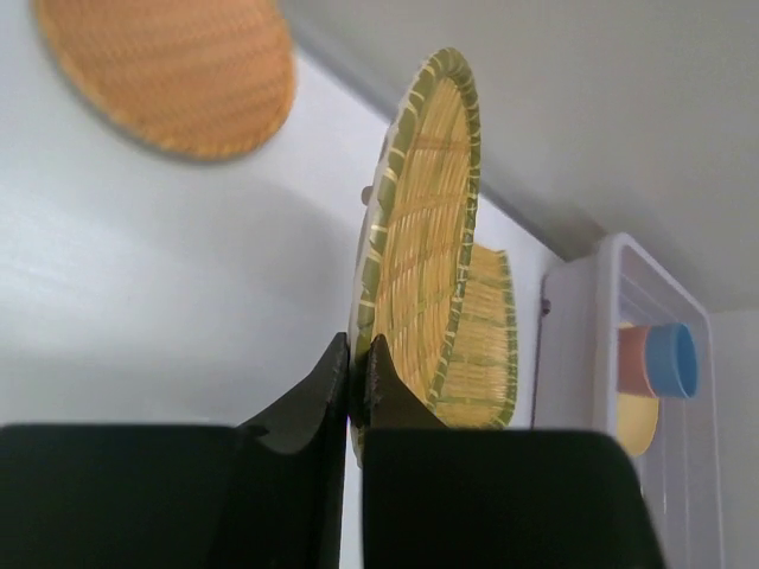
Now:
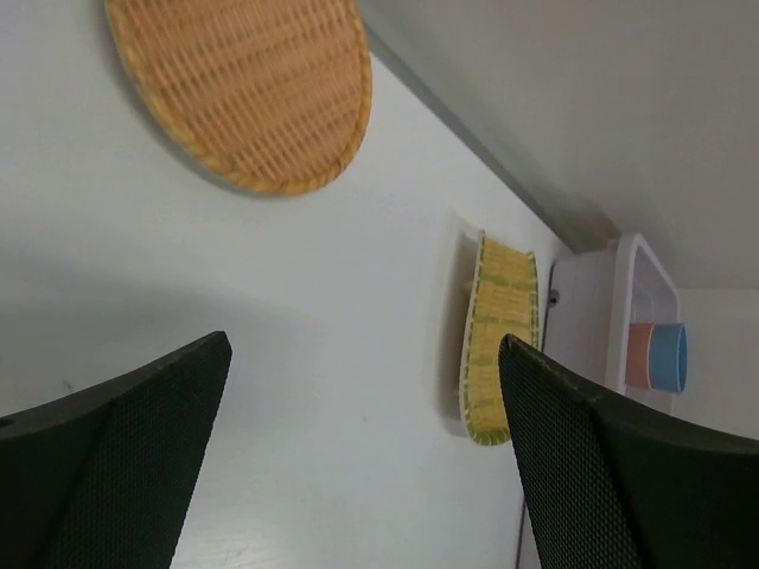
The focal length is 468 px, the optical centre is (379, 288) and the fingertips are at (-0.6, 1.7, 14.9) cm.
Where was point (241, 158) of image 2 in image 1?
[155, 120]
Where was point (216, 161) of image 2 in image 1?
[125, 114]
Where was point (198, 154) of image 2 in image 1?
[109, 108]
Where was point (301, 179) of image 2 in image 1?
[215, 143]
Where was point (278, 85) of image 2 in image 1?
[201, 71]
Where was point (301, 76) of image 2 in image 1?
[225, 66]
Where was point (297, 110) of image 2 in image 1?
[220, 92]
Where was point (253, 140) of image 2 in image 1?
[172, 109]
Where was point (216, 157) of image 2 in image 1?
[126, 110]
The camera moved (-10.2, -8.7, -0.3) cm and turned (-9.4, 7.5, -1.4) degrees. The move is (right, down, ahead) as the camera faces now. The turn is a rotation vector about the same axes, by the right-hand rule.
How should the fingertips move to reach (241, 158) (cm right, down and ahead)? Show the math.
Match in image 1: (155, 120)
Lens distortion: small
Without the rotation = (155, 120) rotated by (9.4, -7.5, 1.4) degrees = (57, 1)
Disparity in x = 57 − 241 = -184 px
Pixels from centre = 57 − 379 = -322 px
Depth = (focal length × move right − pixels from centre × move ahead) / disparity = (468 × (-10.2) − (-322) × (-0.3)) / (-184) = (-4773.6 − 96.6) / (-184) = -4870.2 / (-184) = 26.5 cm
Right of the camera = (x − centre x) × depth / focal length = (241 − 379) × 26.5 / 468 = -7.8 cm
Down from the camera = (y − centre y) × depth / focal length = (158 − 288) × 26.5 / 468 = -7.4 cm
Offset = (right, down, depth) − fingertips = (-7.8, -7.4, 26.5) − (-0.6, 1.7, 14.9) = (-7.2, -9.1, 11.6) cm
Between the fingers? no
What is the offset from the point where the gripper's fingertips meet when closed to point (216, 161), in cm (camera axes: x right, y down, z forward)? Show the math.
Match in image 1: (125, 114)
Lens distortion: small
Without the rotation = (125, 114) rotated by (9.4, -7.5, 1.4) degrees = (18, -10)
Disparity in x = 18 − 216 = -198 px
Pixels from centre = 18 − 379 = -361 px
Depth = (focal length × move right − pixels from centre × move ahead) / disparity = (468 × (-10.2) − (-361) × (-0.3)) / (-198) = (-4773.6 − 108.3) / (-198) = -4881.9 / (-198) = 24.7 cm
Right of the camera = (x − centre x) × depth / focal length = (216 − 379) × 24.7 / 468 = -8.6 cm
Down from the camera = (y − centre y) × depth / focal length = (161 − 288) × 24.7 / 468 = -6.7 cm
Offset = (right, down, depth) − fingertips = (-8.6, -6.7, 24.7) − (-0.6, 1.7, 14.9) = (-8.0, -8.4, 9.8) cm
Between the fingers? no
